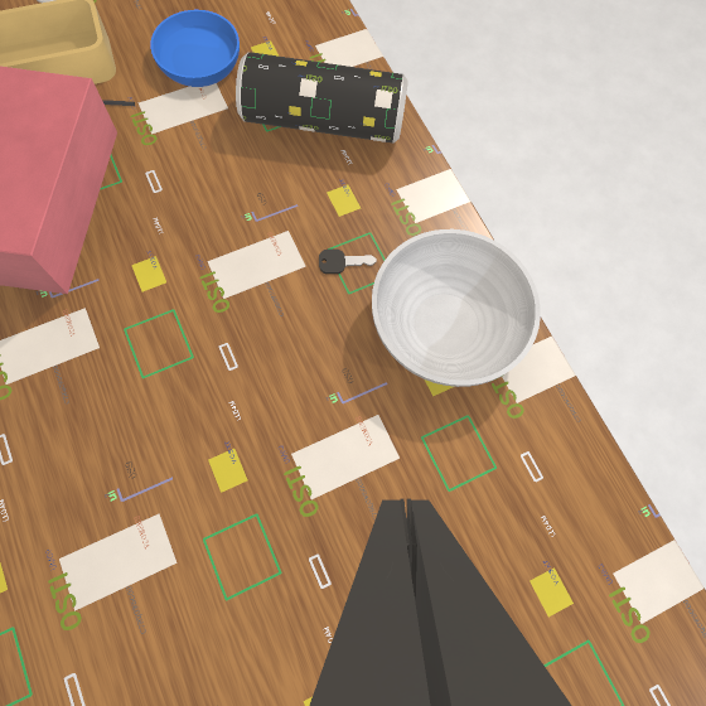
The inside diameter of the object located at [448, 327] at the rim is 11.3 centimeters.
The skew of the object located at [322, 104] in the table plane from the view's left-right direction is 8 degrees.
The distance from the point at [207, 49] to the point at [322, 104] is 14.2 centimeters.
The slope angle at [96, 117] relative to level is 90 degrees.
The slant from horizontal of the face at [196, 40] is 0 degrees.
